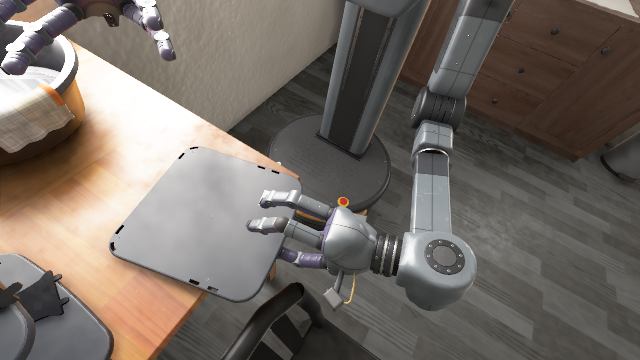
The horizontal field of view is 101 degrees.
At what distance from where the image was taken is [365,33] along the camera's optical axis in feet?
2.739

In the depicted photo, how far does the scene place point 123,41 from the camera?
841 mm

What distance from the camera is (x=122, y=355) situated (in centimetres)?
35.7

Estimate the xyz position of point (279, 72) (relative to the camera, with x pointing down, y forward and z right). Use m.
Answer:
(-0.708, 1.742, -0.267)

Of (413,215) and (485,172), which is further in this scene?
(485,172)

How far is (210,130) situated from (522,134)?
85.22 inches

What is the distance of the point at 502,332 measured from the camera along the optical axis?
116.0 cm

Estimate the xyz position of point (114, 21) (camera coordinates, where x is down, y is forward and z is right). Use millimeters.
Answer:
(-257, 429, -333)

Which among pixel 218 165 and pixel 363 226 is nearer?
pixel 363 226

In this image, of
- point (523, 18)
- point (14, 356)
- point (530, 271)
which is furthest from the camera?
point (523, 18)

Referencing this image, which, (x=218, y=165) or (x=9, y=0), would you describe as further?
(x=218, y=165)

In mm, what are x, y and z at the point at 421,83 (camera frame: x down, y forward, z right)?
(-743, 2037, 782)

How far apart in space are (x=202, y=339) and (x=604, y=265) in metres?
2.024

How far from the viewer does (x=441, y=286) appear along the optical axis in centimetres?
31.5

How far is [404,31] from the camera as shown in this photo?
775 mm

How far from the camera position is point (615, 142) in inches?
77.48

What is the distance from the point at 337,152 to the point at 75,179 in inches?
37.24

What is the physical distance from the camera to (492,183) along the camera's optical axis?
1638 mm

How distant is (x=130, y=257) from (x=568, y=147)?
242.2 cm

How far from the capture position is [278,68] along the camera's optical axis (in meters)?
1.707

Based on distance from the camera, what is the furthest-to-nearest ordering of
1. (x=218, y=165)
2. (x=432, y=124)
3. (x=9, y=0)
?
(x=432, y=124) → (x=218, y=165) → (x=9, y=0)

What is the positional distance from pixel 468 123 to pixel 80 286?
7.162 ft

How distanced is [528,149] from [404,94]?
0.946 metres
